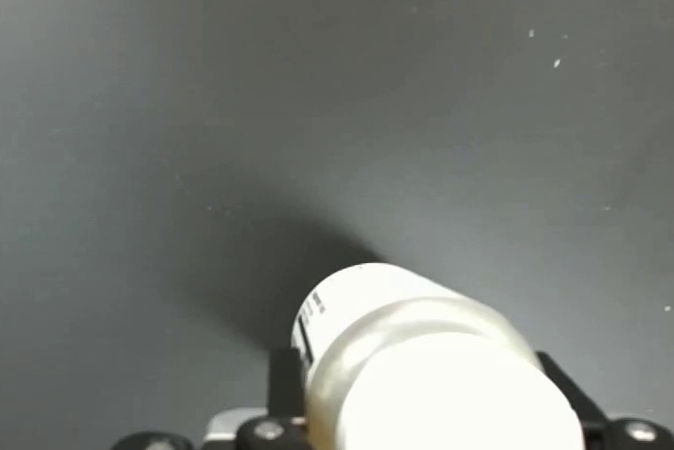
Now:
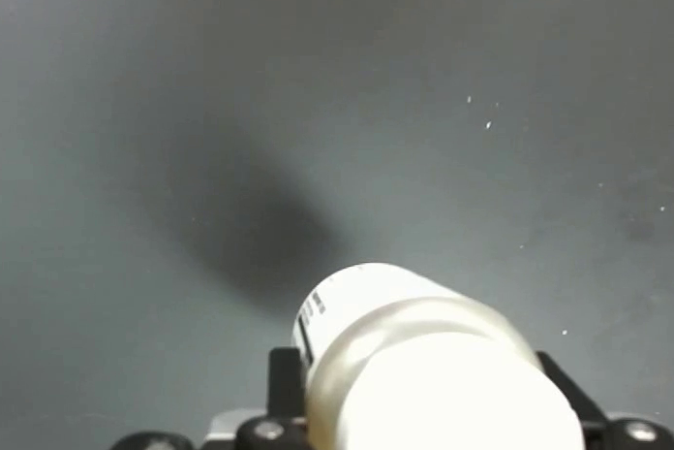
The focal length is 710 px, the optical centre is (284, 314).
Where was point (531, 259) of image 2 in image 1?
[609, 233]
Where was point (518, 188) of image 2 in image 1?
[583, 146]
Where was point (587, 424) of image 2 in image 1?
on the gripper
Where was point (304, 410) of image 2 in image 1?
on the gripper
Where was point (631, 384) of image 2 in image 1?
out of view
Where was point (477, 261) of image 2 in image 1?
[542, 244]
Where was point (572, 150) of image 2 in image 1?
[646, 90]
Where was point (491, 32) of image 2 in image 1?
out of view
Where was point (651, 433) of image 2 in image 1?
on the gripper
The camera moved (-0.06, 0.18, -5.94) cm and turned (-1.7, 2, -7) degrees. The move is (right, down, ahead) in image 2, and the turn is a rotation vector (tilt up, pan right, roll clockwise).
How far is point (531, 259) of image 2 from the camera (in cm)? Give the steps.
Same point in image 1: (609, 233)
Lens distortion: small
With the camera's turn undone = (609, 233) rotated by (1.7, -2, 7) degrees = (589, 251)
Disparity in x = 589 - 531 = 58 px
Pixels from centre = 589 - 284 = 305 px
Depth = (focal length * move right - pixels from centre * move ahead) / disparity = (710 * (-0.06) - 305 * (-5.94)) / 58 = (-42.6 - (-1811.7)) / 58 = 1769.1 / 58 = 30.5 cm
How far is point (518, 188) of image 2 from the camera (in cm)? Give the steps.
Same point in image 1: (583, 146)
Lens distortion: small
With the camera's turn undone = (583, 146) rotated by (1.7, -2, 7) degrees = (575, 162)
Disparity in x = 575 - 518 = 57 px
Pixels from centre = 575 - 284 = 291 px
Depth = (focal length * move right - pixels from centre * move ahead) / disparity = (710 * (-0.06) - 291 * (-5.94)) / 57 = (-42.6 - (-1728.54)) / 57 = 1685.94 / 57 = 29.6 cm
